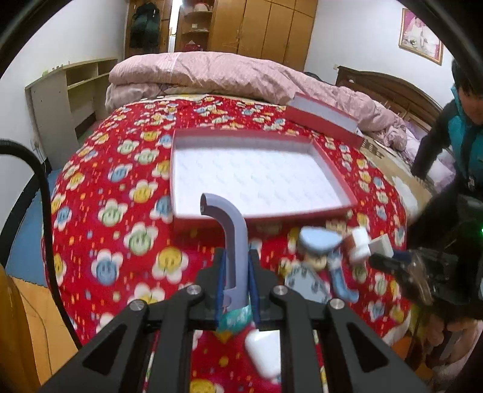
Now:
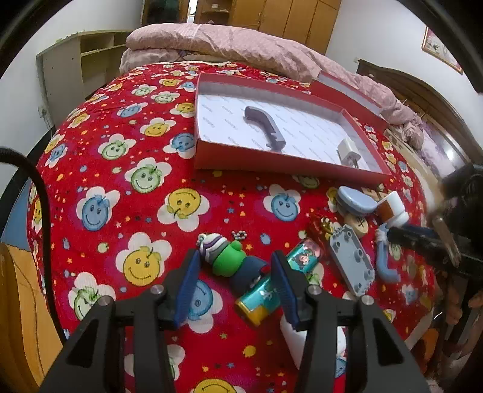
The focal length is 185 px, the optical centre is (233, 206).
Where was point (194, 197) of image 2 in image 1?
[177, 256]
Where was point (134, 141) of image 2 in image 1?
[126, 207]
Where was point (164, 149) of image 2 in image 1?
[151, 214]
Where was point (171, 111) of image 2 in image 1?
[152, 172]
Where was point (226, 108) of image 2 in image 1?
[200, 164]
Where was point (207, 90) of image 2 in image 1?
[183, 145]
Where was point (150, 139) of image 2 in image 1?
[138, 205]
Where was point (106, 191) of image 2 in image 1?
[112, 254]
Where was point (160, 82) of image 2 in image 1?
[141, 136]
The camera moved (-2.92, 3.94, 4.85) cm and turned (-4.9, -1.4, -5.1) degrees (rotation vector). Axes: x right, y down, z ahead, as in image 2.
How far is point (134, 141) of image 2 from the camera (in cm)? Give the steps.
Match in image 1: (126, 207)
Lens distortion: too large to triangulate
Depth ≈ 16.7 cm
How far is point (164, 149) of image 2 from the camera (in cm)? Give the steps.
Match in image 1: (151, 214)
Lens distortion: too large to triangulate
Depth ≈ 17.0 cm
